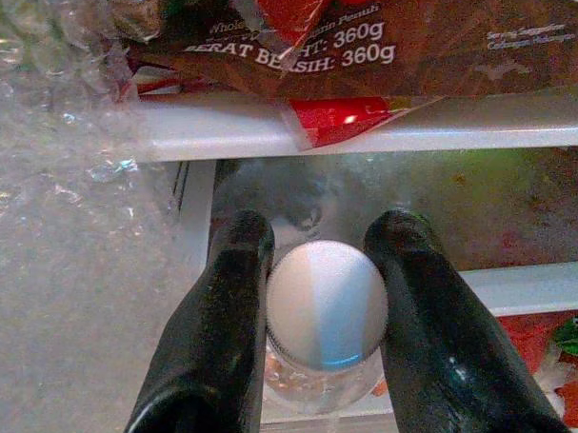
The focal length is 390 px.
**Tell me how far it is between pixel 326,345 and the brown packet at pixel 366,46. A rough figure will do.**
approx. 101 millimeters

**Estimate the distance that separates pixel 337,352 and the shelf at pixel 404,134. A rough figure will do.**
approx. 87 millimeters

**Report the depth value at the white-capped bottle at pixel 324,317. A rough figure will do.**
approx. 77 millimeters

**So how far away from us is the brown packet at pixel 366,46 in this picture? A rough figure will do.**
approx. 130 millimeters

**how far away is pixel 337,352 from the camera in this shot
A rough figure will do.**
approx. 75 millimeters

